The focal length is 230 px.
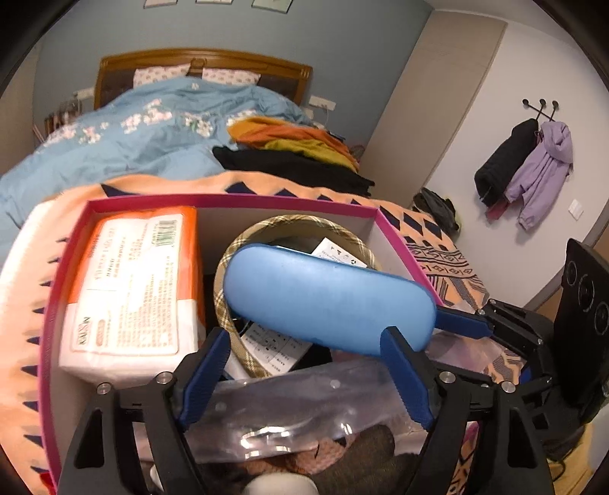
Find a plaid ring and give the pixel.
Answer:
(220,308)

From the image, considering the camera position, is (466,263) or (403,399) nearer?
(403,399)

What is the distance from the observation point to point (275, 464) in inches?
3.90

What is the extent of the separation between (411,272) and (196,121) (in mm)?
1050

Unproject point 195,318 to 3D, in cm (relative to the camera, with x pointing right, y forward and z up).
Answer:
(-6.0, 11.5, -2.8)

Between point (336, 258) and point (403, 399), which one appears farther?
point (336, 258)

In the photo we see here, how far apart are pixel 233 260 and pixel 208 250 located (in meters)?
0.067

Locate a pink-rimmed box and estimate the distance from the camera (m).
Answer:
(244, 199), 0.187 m

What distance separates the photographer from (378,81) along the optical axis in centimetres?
160.6

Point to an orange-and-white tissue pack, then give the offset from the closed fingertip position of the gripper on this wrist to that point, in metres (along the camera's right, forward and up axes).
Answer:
(133, 289), offset (-0.101, -0.020, 0.022)

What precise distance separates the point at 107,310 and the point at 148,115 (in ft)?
3.702

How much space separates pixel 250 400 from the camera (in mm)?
111

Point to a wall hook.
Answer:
(542, 104)

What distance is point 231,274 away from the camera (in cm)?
15.5

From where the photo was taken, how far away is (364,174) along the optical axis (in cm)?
224.6

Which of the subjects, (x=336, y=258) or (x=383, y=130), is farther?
(x=383, y=130)

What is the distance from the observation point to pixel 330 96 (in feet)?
5.483

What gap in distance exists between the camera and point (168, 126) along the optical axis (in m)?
0.665

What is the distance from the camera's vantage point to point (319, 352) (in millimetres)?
190

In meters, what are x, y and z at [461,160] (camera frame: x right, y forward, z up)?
(1.088, 1.247, 0.748)

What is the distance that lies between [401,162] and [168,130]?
1803mm
